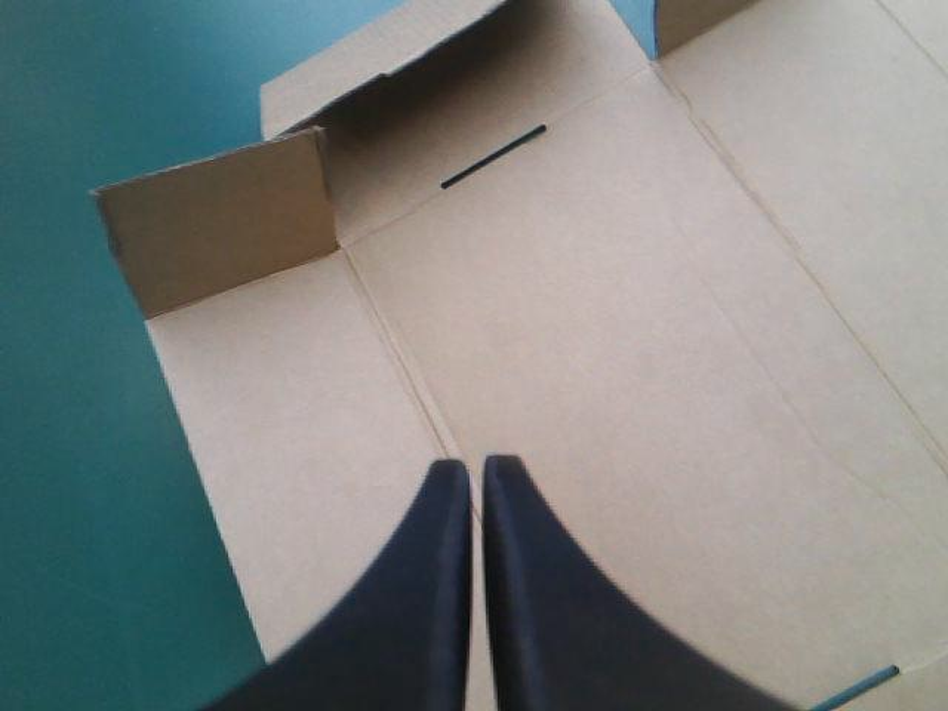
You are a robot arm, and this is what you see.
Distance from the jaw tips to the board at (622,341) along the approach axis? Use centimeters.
20.8 cm

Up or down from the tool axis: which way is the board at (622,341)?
down

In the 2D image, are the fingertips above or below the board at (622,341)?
below

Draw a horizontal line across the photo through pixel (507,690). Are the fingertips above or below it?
above

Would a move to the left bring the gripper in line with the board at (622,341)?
no

